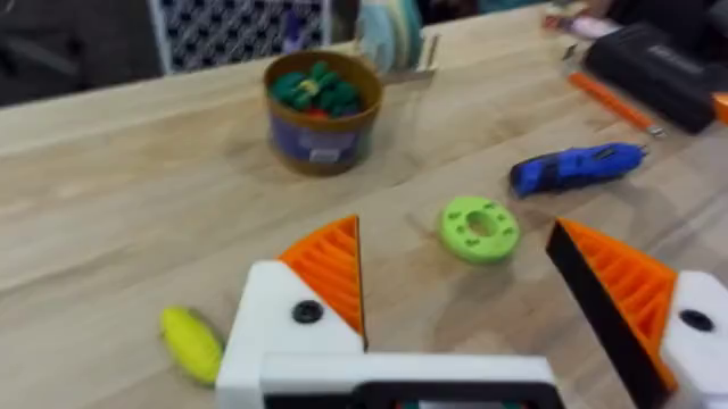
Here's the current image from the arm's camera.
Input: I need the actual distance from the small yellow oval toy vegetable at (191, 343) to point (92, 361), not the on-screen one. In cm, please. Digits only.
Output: 8.8
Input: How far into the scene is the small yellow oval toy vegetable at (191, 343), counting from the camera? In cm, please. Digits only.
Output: 34.5
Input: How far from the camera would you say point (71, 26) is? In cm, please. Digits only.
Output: 226.0
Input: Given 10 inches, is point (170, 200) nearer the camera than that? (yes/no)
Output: No
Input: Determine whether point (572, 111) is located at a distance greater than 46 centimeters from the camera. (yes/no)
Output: Yes
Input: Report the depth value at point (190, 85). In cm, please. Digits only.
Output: 59.3
